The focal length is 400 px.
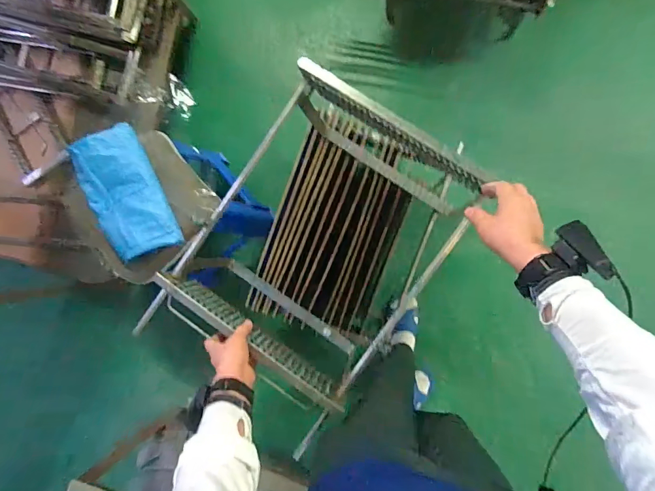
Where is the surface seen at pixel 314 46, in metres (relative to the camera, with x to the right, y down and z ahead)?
(-0.049, -0.733, 1.469)

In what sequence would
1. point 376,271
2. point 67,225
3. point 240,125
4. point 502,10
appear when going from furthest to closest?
point 240,125
point 67,225
point 502,10
point 376,271

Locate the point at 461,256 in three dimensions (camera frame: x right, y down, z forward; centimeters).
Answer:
(43.8, 3.7, 130.4)

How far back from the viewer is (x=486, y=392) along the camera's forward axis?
1.25 metres

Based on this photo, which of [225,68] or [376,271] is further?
[225,68]

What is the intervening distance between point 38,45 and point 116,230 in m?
0.90

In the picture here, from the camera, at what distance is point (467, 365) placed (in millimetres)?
1302

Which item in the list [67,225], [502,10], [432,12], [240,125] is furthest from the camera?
[240,125]

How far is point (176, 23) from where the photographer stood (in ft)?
4.49

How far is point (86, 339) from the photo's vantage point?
1589mm

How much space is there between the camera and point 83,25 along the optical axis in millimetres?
1338

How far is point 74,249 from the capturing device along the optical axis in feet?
4.73

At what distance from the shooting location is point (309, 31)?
1454mm

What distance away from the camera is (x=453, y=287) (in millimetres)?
1337

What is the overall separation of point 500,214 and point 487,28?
0.97m

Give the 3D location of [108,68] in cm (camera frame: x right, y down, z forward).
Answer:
(-75.1, -60.5, 136.9)

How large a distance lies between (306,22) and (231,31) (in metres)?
0.27

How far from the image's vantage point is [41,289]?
1.38 meters

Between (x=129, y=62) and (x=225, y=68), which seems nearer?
(x=129, y=62)

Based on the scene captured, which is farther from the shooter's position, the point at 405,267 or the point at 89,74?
the point at 89,74

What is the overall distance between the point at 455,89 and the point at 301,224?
0.81 metres

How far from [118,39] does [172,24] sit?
182 mm

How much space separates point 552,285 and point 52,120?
63.85 inches
